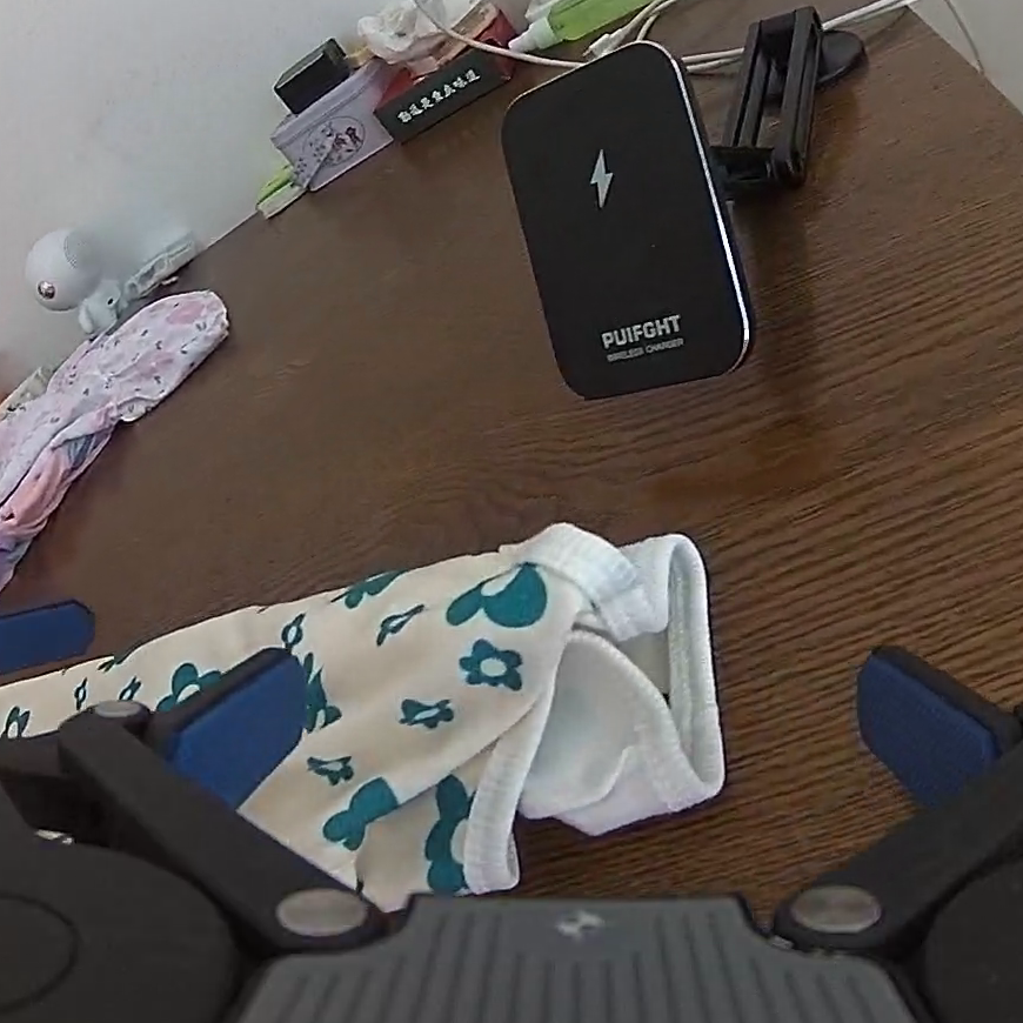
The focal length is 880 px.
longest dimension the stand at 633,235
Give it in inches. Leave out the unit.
3.5
